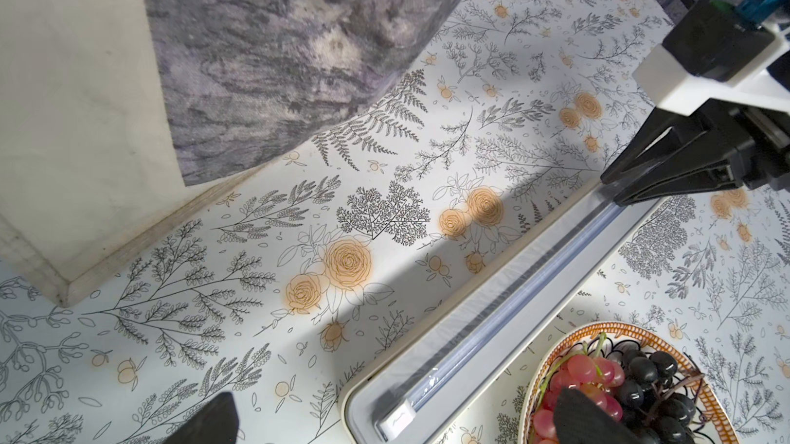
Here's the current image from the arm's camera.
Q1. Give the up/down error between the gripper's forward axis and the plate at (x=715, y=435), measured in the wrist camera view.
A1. 18.6 cm down.

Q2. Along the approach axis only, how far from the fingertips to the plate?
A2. 10.3 cm.

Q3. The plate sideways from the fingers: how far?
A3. 26.7 cm to the right.

